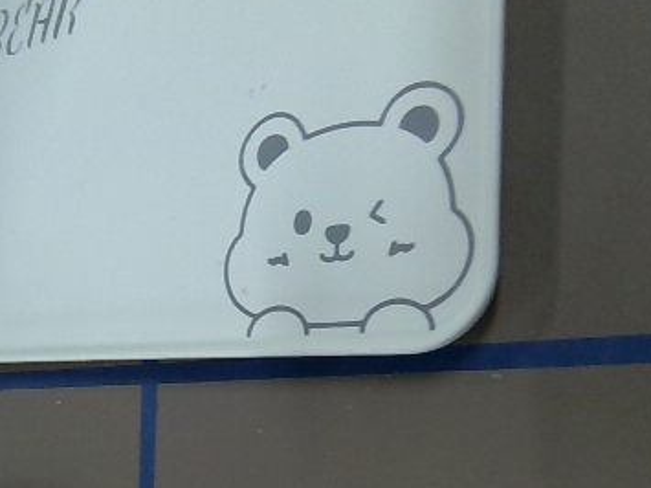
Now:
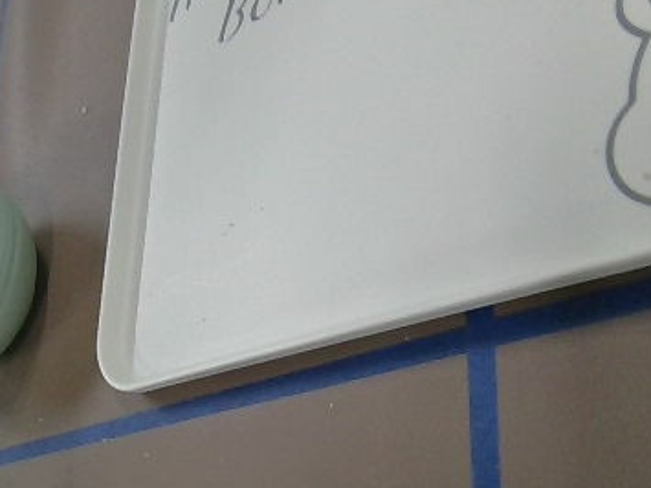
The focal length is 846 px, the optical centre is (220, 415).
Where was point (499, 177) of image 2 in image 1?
[167, 261]
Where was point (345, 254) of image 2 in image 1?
[70, 289]
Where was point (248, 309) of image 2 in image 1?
[3, 314]
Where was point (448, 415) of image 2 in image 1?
[128, 426]
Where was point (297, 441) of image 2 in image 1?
[36, 424]
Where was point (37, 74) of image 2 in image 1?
out of view
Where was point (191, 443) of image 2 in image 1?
out of view
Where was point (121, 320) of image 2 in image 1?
out of view
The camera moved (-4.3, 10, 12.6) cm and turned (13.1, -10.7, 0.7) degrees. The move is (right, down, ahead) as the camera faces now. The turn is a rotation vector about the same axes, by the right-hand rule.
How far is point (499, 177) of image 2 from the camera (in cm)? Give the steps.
In image 1: (167, 261)
Lens distortion: small
Without the rotation = (167, 261) rotated by (-13.1, 10.7, -0.7) degrees = (325, 456)
Parallax in y = 456 − 177 = 279 px
Pixels from centre = 456 − 415 = 41 px
Depth = (focal length × move down − pixels from centre × move ahead) ÷ parallax = (846 × 10 − 41 × 12.6) ÷ 279 = (8460 − 516.6) ÷ 279 = 7943.4 ÷ 279 = 28.5 cm
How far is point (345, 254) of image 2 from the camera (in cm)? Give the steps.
In image 1: (70, 289)
Lens distortion: small
Without the rotation = (70, 289) rotated by (-13.1, 10.7, -0.7) degrees = (230, 485)
Parallax in y = 485 − 254 = 231 px
Pixels from centre = 485 − 415 = 70 px
Depth = (focal length × move down − pixels from centre × move ahead) ÷ parallax = (846 × 10 − 70 × 12.6) ÷ 231 = (8460 − 882) ÷ 231 = 7578 ÷ 231 = 32.8 cm
